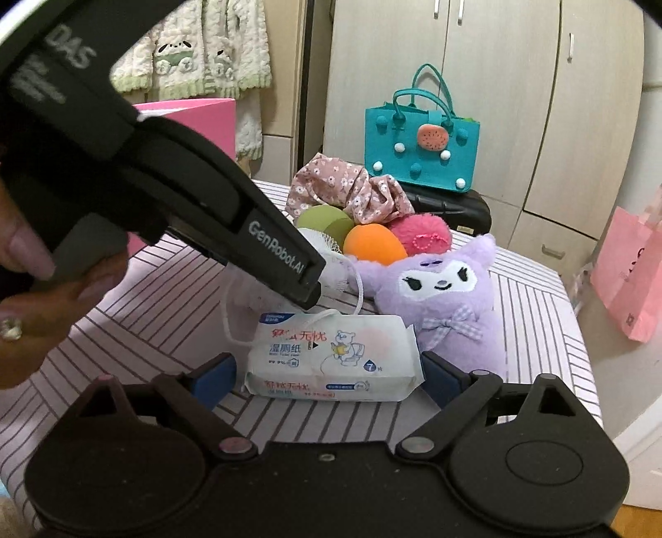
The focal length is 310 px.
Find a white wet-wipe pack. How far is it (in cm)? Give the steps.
Pixel: (327, 355)
Edge pixels: (249, 352), (419, 358)
Span in the image = √((419 - 249)² + (358 - 352)²) = 170 px
Actual span ≈ 7.8 cm
Distance = focal length × actual span / span in the image = 310 × 7.8 / 170 = 14.2 cm
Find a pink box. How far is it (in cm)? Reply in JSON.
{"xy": [212, 118], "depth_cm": 25.8}
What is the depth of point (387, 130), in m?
0.698
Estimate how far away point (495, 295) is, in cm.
22.4
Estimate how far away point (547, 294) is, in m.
0.235
